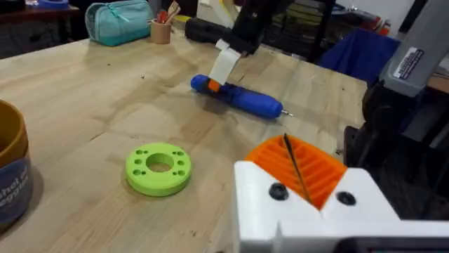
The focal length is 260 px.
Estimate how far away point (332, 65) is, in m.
1.407
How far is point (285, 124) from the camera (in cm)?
53.8
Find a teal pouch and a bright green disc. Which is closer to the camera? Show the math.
Teal pouch: at (116, 20), depth ≈ 66.7 cm
Bright green disc: at (155, 183), depth ≈ 32.0 cm
Compare the depths: 32.0 < 66.7
Closer to the camera: bright green disc
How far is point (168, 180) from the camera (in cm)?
32.8
